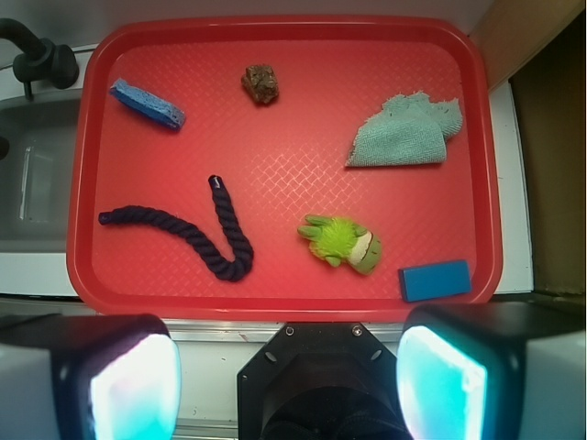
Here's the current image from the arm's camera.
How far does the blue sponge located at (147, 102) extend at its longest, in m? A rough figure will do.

0.08m

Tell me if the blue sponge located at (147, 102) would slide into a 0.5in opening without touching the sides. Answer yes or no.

no

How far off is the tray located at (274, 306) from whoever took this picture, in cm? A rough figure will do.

29cm

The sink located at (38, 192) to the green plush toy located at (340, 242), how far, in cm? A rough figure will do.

34cm

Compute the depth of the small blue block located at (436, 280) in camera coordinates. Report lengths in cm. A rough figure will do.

29cm

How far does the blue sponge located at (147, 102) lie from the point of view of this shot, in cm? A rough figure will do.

30cm

